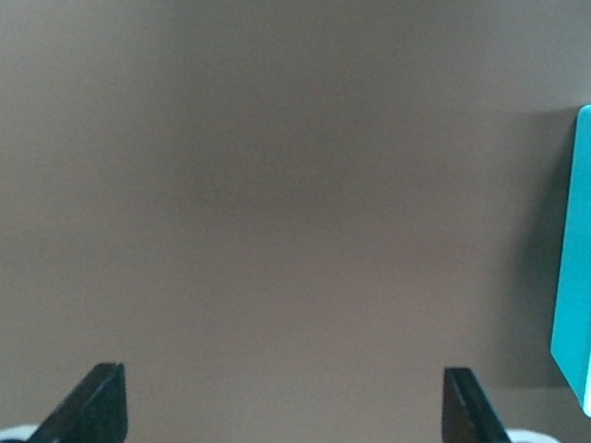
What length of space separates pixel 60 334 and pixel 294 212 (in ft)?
0.939

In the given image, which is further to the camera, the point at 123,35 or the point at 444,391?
the point at 123,35

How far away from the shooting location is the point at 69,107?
52.8 centimetres

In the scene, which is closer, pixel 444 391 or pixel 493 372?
pixel 444 391

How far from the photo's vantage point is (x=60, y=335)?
23.75 inches

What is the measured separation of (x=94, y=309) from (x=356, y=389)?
29.7cm

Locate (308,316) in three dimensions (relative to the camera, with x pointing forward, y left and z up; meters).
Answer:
(0.589, -0.015, -0.100)

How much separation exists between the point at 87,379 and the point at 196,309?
0.452 m

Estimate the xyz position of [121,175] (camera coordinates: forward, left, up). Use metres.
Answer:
(0.547, 0.173, 0.046)

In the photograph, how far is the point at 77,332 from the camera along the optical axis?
1.974 feet

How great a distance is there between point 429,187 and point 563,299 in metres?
0.182

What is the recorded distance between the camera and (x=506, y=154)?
53.1 centimetres

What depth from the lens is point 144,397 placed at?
62.5 cm

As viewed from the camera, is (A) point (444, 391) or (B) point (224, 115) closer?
(A) point (444, 391)

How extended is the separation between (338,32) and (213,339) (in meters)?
0.346

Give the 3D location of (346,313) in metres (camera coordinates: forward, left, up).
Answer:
(0.587, -0.055, -0.097)

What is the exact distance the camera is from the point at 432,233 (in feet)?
1.828

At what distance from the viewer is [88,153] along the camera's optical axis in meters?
0.541

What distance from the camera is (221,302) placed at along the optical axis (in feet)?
1.925

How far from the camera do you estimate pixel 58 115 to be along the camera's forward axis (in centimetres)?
53.0

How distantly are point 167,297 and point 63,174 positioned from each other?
16.3cm
